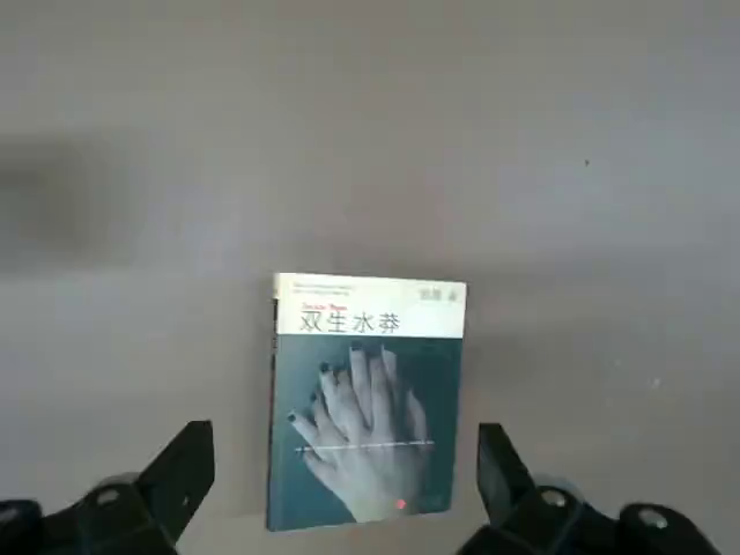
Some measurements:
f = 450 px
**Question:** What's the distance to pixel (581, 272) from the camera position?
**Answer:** 0.419 m

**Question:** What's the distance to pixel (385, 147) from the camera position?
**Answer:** 0.396 m

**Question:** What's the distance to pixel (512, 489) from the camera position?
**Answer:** 0.105 m

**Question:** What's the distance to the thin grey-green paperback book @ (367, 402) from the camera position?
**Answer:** 0.386 m

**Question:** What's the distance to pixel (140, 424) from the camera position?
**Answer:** 0.392 m

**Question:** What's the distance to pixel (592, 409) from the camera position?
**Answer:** 0.428 m

